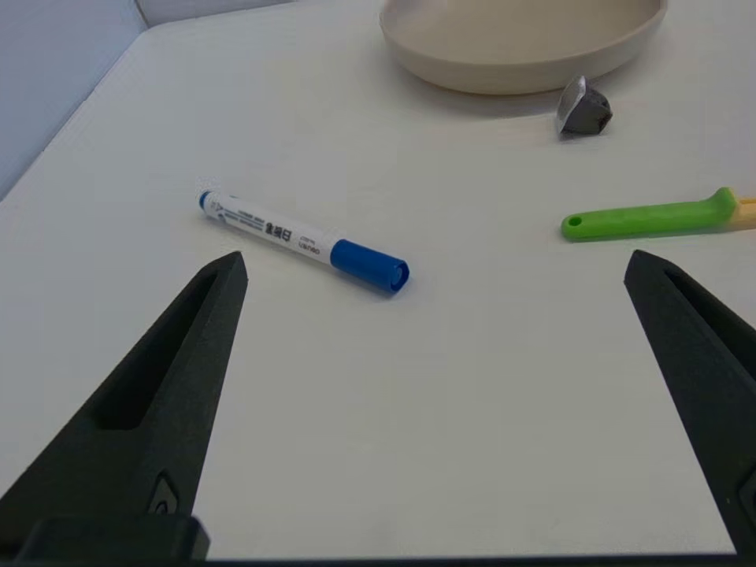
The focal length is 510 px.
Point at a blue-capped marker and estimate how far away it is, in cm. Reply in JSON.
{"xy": [303, 241], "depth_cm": 26.8}
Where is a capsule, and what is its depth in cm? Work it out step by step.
Position in the image: (583, 107)
Edge pixels: (560, 95), (603, 129)
Span in the image = √((603 - 560)² + (129 - 95)²) = 55 px
Actual span ≈ 3.5 cm
Depth = focal length × actual span / span in the image = 510 × 3.5 / 55 = 32.5 cm
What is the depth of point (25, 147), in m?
0.402
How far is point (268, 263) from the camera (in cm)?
27.9
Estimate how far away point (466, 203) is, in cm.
28.7
